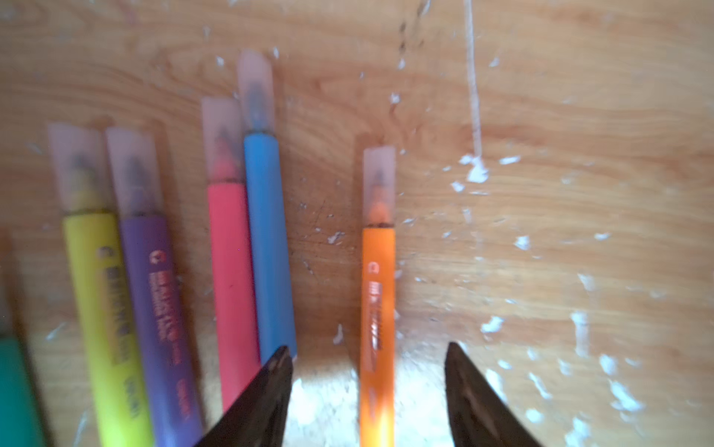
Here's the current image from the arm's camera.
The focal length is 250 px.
When the spot at pixel <354, 69> and the spot at pixel <145, 229> are compared by distance to the camera, the closer is the spot at pixel <145, 229>.
The spot at pixel <456, 264> and the orange pen located at <378, 294> sit about 47 millimeters from each other.
Seen from the camera, the spot at pixel <121, 33> lies at a depth of 120 millimeters.
The spot at pixel <376, 317> is at a depth of 113 millimeters.
The camera sees the orange pen located at <378, 294> at a depth of 114 millimeters.
